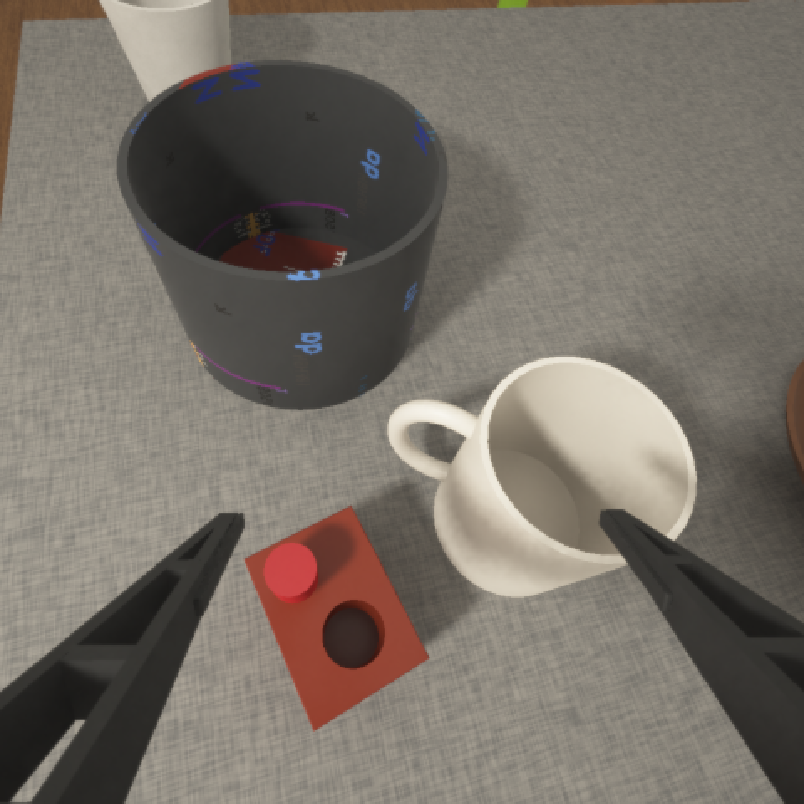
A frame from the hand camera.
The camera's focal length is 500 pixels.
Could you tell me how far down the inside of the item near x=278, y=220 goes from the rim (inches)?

4.4 inches

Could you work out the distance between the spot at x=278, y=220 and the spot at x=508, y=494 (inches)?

9.5 inches

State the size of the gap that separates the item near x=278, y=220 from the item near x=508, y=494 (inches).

1.7 inches

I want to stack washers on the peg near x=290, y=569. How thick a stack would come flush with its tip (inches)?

0.9 inches

